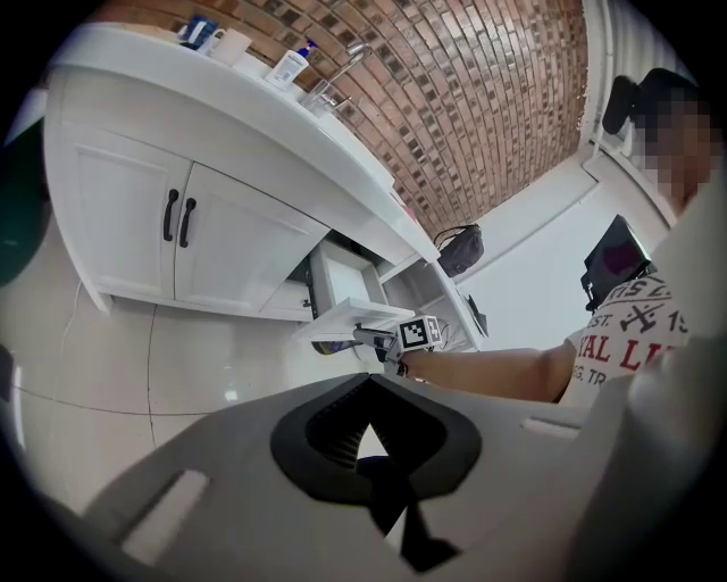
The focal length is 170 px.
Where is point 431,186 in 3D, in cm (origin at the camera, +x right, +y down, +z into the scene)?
(42.5, -66.2, 96.4)

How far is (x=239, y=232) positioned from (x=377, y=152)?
749 millimetres

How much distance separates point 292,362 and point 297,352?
6.0cm

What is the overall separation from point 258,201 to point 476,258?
1.196 metres

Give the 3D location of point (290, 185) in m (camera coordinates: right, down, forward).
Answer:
(-0.141, -0.197, 0.279)

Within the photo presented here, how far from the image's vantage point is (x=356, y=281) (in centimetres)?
63.7

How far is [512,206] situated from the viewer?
1.188 meters

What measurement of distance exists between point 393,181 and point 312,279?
730mm

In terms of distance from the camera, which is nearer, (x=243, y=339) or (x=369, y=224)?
(x=369, y=224)

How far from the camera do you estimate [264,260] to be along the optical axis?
42.2 cm

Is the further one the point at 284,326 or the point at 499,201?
the point at 499,201

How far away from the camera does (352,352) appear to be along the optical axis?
48.35 inches

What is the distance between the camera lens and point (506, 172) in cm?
94.0

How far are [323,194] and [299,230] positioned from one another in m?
0.106

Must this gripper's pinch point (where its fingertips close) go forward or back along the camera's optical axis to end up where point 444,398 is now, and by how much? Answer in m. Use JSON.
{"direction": "back", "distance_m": 0.040}

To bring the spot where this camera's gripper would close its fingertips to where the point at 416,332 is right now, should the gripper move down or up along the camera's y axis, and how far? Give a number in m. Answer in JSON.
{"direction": "down", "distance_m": 0.038}

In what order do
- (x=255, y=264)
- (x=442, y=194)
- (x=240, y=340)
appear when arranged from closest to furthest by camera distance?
1. (x=255, y=264)
2. (x=240, y=340)
3. (x=442, y=194)

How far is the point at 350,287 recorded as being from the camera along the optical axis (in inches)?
23.95

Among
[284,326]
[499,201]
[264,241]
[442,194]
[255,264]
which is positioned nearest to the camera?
[264,241]

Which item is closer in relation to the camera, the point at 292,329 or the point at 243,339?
the point at 243,339

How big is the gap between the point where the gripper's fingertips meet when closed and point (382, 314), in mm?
330

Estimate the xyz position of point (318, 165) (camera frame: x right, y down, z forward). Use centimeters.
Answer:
(-7.4, -20.0, 23.5)

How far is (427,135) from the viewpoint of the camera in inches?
26.16

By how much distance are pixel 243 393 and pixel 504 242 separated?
2026mm

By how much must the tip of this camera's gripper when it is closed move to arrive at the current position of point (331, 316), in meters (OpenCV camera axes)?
(-0.083, 0.006, 0.262)

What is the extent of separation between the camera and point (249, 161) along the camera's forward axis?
211 mm

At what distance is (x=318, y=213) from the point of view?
356mm
